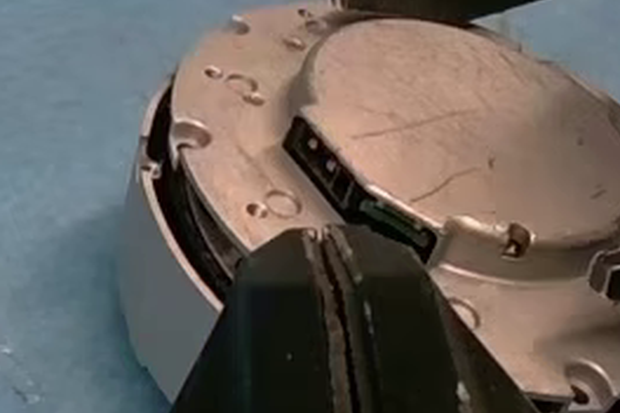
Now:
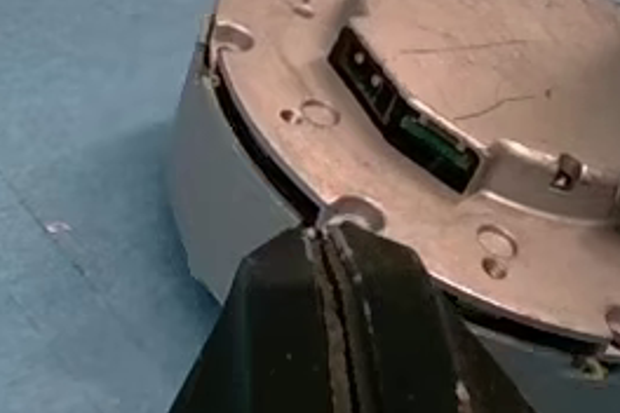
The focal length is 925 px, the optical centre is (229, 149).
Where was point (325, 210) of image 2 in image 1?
hidden
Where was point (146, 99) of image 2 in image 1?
[78, 197]
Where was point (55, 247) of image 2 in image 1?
out of view
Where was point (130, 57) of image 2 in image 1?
[58, 152]
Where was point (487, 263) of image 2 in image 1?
hidden
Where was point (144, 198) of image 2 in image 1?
[83, 307]
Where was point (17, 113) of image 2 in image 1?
out of view
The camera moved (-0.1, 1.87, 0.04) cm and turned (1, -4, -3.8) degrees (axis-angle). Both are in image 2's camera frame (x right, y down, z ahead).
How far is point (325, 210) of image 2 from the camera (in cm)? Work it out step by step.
In image 1: hidden, so can't triangulate
Depth by eye ≈ 10.7 cm
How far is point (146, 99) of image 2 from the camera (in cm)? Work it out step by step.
In image 1: (78, 197)
Lens distortion: small
Without the rotation = (78, 197) rotated by (-1, 4, 3.8) degrees = (140, 205)
Shift in y = 205 − 99 = 106 px
Pixels from centre = 205 − 149 = 56 px
Depth = (focal length × move down − pixels from centre × move ahead) / shift = (925 × 1.87 − 56 × 0.04) / 106 = (1729.75 − 2.24) / 106 = 1727.51 / 106 = 16.3 cm
